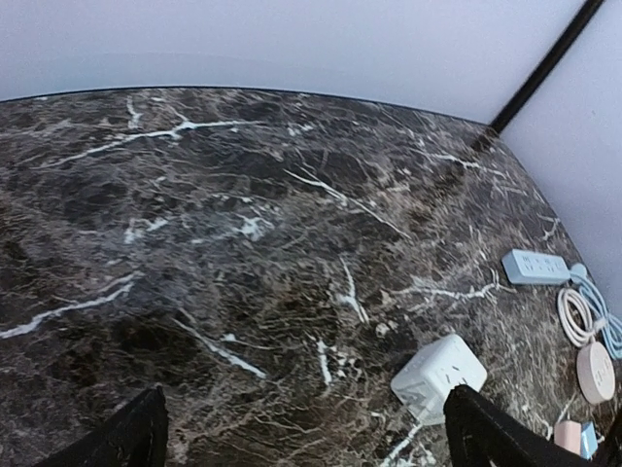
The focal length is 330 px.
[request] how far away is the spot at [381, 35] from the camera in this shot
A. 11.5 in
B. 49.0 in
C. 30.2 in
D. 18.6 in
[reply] D
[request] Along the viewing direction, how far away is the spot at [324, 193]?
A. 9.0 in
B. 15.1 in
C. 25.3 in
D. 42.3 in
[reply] B
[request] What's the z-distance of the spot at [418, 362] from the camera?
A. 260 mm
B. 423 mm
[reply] A
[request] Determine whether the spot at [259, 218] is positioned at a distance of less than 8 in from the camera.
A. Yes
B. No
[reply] B
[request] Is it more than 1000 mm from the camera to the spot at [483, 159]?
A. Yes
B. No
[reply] B
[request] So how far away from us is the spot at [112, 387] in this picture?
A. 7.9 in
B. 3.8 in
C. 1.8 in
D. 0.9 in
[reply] A
